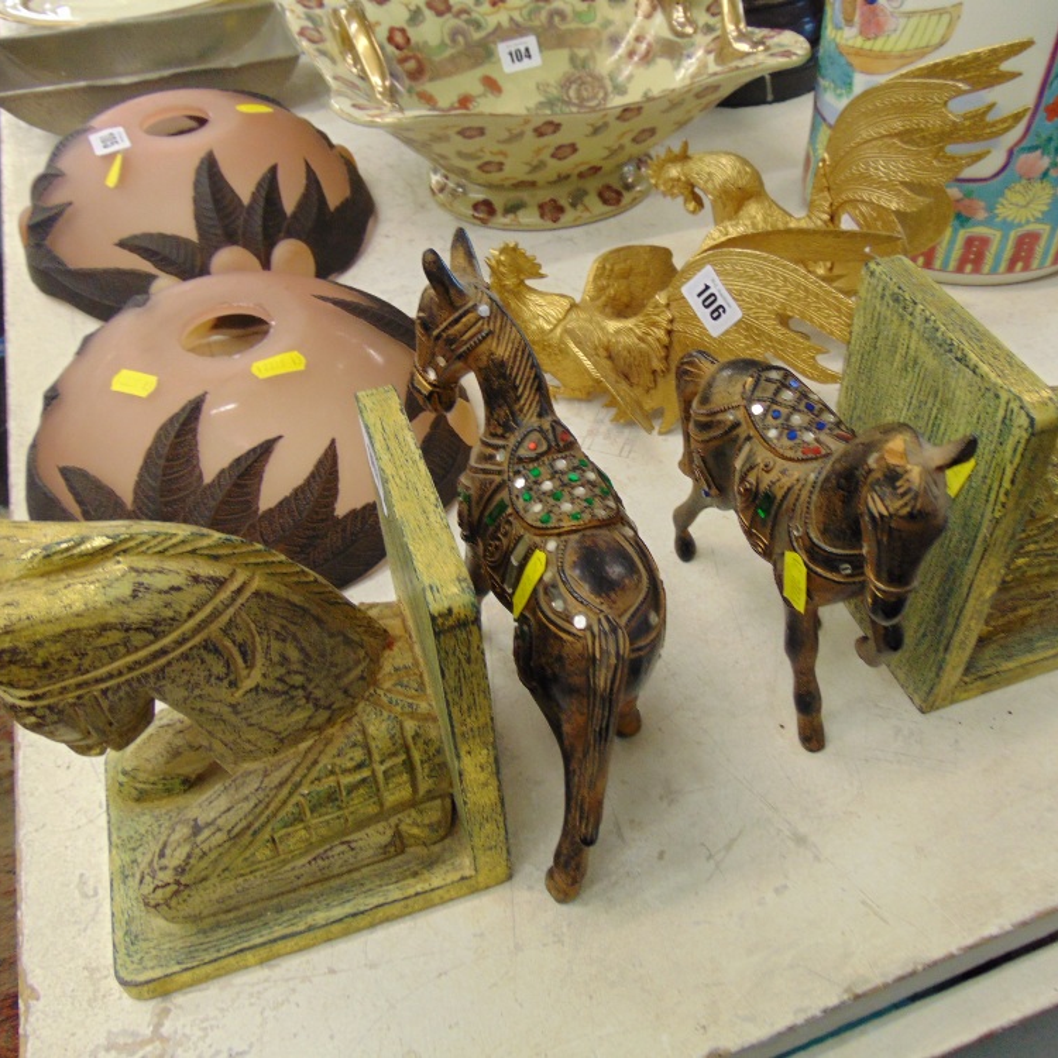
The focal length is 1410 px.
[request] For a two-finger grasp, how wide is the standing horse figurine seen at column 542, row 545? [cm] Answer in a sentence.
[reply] Measured across, the standing horse figurine seen at column 542, row 545 comes to 6.4 centimeters.
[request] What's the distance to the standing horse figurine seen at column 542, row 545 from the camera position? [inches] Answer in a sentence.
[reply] The camera sees the standing horse figurine seen at column 542, row 545 at a depth of 21.6 inches.
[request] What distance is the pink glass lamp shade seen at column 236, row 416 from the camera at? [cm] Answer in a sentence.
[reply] From the viewpoint of this photo, the pink glass lamp shade seen at column 236, row 416 is 67.3 centimeters away.
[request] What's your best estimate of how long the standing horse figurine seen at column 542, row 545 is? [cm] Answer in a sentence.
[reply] The span of the standing horse figurine seen at column 542, row 545 along its longest direction is 26.3 centimeters.
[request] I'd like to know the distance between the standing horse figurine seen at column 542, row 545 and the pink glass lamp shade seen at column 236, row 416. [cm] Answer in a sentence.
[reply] The standing horse figurine seen at column 542, row 545 and the pink glass lamp shade seen at column 236, row 416 are 20.3 centimeters apart.
